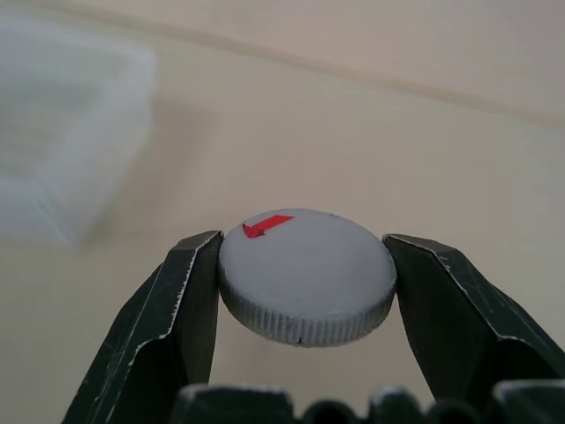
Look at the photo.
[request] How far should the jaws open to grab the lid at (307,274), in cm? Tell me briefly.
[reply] The physical width of the lid at (307,274) comes out to 4.4 cm.
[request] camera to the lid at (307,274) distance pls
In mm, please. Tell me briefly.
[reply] The depth of the lid at (307,274) is 85 mm.
